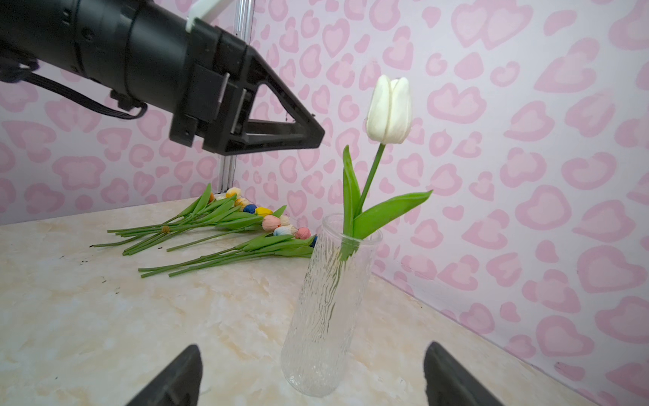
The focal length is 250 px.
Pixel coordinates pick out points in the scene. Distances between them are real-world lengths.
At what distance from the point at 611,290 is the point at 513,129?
28.4cm

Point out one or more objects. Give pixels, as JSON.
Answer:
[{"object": "glass vase", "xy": [328, 307]}]

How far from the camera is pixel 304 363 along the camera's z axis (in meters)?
0.290

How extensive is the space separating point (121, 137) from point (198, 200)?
0.733 ft

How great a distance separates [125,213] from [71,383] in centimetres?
38.2

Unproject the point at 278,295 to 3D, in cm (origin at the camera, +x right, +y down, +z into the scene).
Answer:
(-8.3, 15.5, 44.3)

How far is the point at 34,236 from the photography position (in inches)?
15.99

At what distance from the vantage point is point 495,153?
482 millimetres

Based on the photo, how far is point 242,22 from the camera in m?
0.714

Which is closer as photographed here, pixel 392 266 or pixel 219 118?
pixel 219 118

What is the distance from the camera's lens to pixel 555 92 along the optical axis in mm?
434

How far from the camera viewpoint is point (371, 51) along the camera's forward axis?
1.894 ft

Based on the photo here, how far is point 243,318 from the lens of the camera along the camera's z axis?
0.374 metres

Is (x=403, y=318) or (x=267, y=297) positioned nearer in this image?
(x=267, y=297)

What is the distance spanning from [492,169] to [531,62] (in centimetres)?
16.8

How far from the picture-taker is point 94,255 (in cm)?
40.4

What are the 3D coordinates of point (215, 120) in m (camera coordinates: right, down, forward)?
(-0.069, -0.048, 0.157)

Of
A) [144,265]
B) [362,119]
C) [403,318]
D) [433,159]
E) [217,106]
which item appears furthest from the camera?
[362,119]
